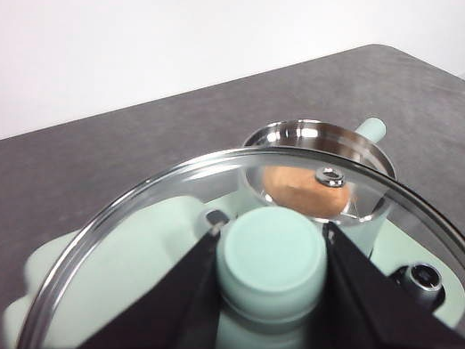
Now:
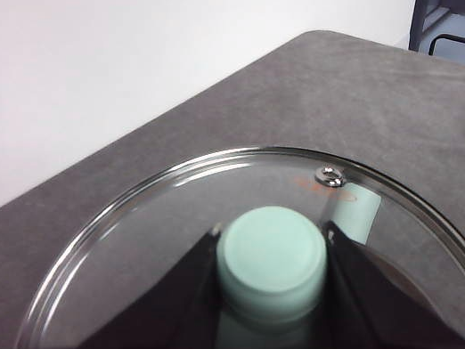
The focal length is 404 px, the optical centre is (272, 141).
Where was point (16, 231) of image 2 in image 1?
[150, 118]
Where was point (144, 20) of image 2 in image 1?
[258, 4]
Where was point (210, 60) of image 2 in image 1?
[294, 45]
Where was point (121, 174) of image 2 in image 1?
[219, 103]
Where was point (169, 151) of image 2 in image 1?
[252, 98]
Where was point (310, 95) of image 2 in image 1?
[362, 87]
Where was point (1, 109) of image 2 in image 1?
[161, 40]
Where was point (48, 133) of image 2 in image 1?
[181, 64]
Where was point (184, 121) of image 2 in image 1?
[266, 82]
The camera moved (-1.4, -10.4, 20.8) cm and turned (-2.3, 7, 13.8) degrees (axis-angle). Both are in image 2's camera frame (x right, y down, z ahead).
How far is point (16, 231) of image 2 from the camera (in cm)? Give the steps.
Match in image 1: (150, 118)
Lens distortion: small
Without the rotation = (150, 118) rotated by (2.3, -7, -13.8) degrees = (90, 138)
Disparity in y = 138 − 231 = -93 px
Pixels from centre = 138 − 141 = -3 px
Depth = (focal length × move down − pixels from centre × move ahead) / disparity = (404 × (-10.4) − (-3) × 20.8) / (-93) = (-4201.6 − (-62.4)) / (-93) = -4139.2 / (-93) = 44.5 cm
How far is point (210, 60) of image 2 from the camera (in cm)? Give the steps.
Match in image 1: (294, 45)
Lens distortion: small
Without the rotation = (294, 45) rotated by (2.3, -7, -13.8) degrees = (219, 31)
Disparity in y = 31 − 60 = -29 px
Pixels from centre = 31 − 141 = -110 px
Depth = (focal length × move down − pixels from centre × move ahead) / disparity = (404 × (-10.4) − (-110) × 20.8) / (-29) = (-4201.6 − (-2288)) / (-29) = -1913.6 / (-29) = 66.0 cm
